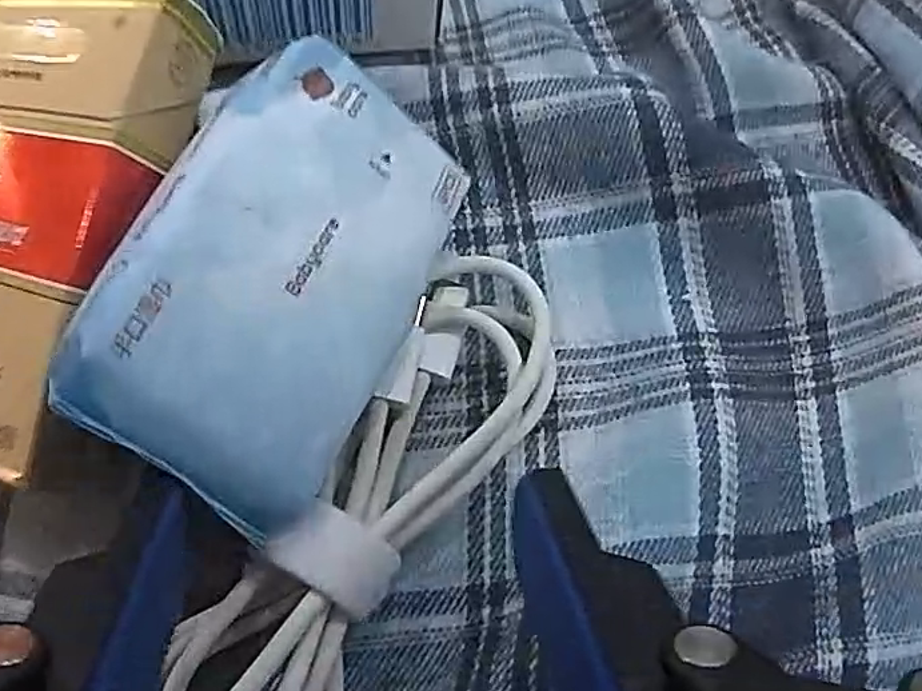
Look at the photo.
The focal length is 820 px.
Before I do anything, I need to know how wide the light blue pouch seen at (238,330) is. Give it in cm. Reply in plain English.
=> The real-world width of the light blue pouch seen at (238,330) is close to 4.6 centimeters.
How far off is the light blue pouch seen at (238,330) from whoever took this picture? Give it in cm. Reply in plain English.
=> In this image, the depth of the light blue pouch seen at (238,330) is roughly 11.9 centimeters.
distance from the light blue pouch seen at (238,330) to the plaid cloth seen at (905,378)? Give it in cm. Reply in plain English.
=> As the crow flies, the light blue pouch seen at (238,330) to the plaid cloth seen at (905,378) is 12.6 centimeters.
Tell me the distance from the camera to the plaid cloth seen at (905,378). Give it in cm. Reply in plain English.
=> From where the picture was taken, the plaid cloth seen at (905,378) is about 13.3 centimeters away.
